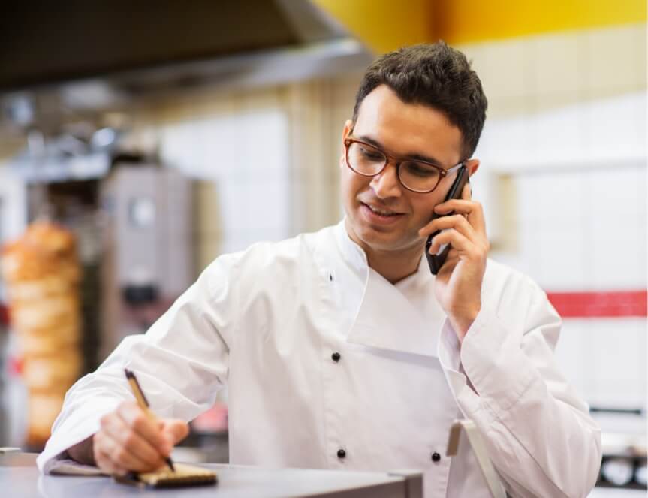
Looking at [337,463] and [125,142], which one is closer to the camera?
[337,463]

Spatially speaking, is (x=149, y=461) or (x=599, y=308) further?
(x=599, y=308)

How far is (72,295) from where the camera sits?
13.7 ft

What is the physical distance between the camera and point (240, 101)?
13.7 feet

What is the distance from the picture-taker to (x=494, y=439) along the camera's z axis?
134 cm

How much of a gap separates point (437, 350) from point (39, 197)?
10.9 ft

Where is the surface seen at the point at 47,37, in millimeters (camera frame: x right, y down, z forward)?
(-1046, -801, 3324)

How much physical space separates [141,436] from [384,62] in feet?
2.67

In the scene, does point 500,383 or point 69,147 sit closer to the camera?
point 500,383

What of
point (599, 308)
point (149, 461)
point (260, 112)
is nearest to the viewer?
point (149, 461)

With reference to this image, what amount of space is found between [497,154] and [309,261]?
7.02ft

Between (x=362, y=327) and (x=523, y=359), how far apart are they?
0.28 metres

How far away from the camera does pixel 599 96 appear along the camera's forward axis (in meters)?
3.43

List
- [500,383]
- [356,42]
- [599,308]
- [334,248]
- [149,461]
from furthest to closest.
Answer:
1. [599,308]
2. [356,42]
3. [334,248]
4. [500,383]
5. [149,461]

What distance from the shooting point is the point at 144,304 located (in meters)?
4.05

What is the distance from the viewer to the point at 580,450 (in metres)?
1.39

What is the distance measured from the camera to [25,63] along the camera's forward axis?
343 cm

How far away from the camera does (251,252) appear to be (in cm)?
161

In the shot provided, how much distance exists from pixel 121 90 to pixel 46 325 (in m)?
1.14

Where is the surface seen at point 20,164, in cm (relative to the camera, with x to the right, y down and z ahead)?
(-152, -43, 441)

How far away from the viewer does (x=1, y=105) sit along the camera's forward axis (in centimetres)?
378

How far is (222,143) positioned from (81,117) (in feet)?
2.96

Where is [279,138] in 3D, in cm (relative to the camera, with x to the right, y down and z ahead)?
(-21, -51, 407)
